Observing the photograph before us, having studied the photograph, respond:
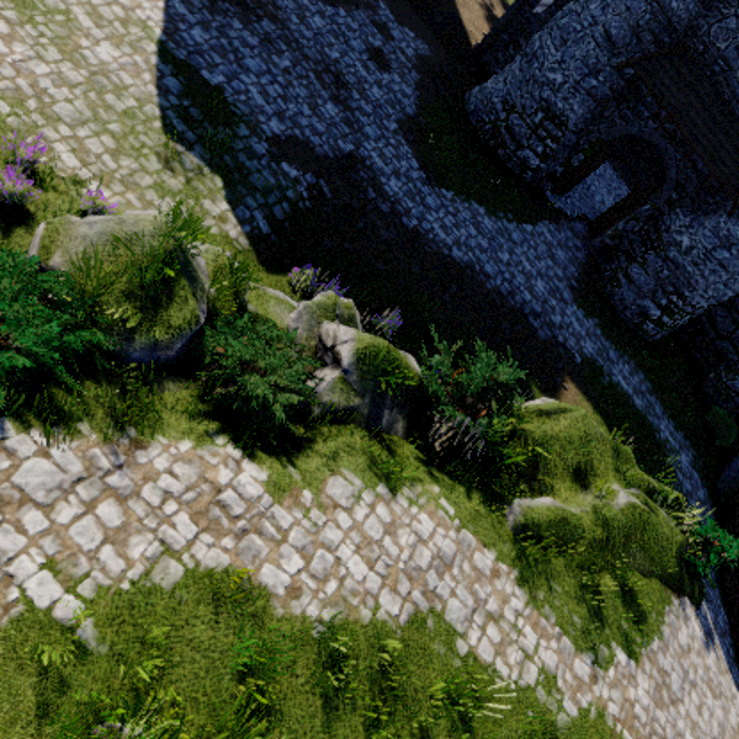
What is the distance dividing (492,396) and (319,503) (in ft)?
14.6

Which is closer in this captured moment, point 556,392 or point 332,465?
point 332,465

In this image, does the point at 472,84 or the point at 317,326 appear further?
the point at 472,84

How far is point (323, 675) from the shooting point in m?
7.06

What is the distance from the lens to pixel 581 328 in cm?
1978

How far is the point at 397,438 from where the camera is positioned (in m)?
10.5

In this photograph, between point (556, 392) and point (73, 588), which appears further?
point (556, 392)

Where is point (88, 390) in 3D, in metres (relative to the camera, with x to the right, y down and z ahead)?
(-3.46, 0.27, 7.23)

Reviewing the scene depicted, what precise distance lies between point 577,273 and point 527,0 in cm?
1085

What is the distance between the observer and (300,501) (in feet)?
26.9

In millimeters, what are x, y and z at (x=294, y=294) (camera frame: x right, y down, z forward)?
(-1668, -1689, 13068)

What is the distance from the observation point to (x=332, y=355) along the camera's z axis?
9864 mm

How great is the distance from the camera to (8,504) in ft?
20.0

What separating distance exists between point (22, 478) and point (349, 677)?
4.51 metres

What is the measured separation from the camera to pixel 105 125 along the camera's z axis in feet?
38.5

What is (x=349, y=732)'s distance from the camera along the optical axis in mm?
7161

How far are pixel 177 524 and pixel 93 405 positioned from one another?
1.81m

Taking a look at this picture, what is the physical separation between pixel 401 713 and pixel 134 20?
15.0 m

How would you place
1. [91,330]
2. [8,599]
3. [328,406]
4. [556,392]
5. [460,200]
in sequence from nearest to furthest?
1. [8,599]
2. [91,330]
3. [328,406]
4. [556,392]
5. [460,200]

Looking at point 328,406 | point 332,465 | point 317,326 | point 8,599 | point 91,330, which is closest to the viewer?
point 8,599

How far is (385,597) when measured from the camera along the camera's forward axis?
8.26 meters

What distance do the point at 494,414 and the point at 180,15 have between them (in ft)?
40.3

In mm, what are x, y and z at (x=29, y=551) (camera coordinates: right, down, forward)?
(-3487, 1875, 6013)
